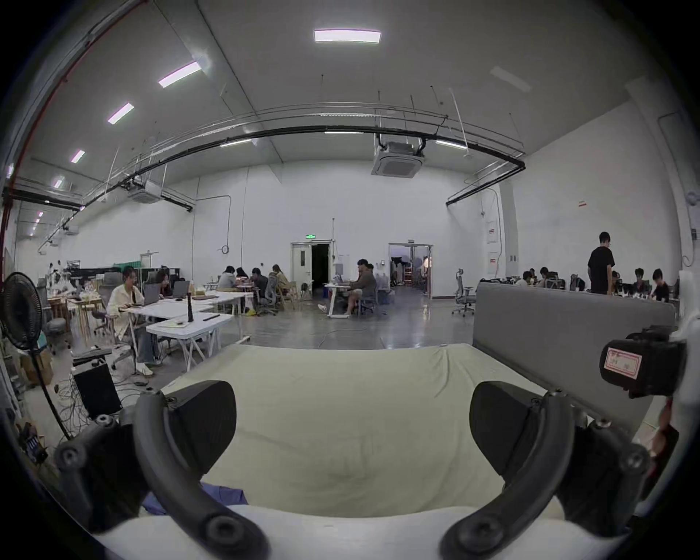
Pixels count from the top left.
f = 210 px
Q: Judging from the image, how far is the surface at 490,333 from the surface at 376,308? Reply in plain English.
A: 4.53m
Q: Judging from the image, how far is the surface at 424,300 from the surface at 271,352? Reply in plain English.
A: 6.68m
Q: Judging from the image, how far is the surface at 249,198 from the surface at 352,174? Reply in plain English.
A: 4.11m
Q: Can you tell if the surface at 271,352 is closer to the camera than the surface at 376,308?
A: yes
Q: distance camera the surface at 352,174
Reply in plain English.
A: It's 7.21m away.
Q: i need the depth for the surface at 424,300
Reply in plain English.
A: 7.25m.
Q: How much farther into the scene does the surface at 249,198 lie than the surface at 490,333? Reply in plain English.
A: Something like 5.88m.
